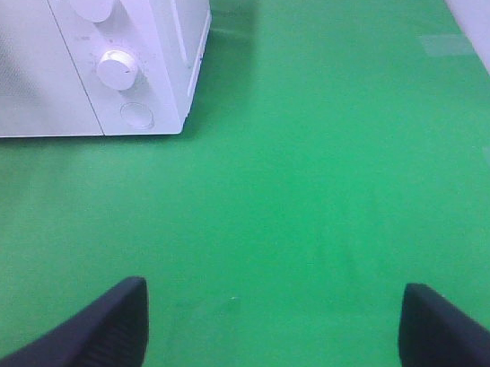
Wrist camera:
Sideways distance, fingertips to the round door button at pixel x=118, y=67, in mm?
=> Left: 148 millimetres.
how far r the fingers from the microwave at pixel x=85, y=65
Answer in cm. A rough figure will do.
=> 42 centimetres.
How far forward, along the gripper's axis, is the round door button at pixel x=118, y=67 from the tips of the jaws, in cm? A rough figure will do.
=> 35 centimetres.
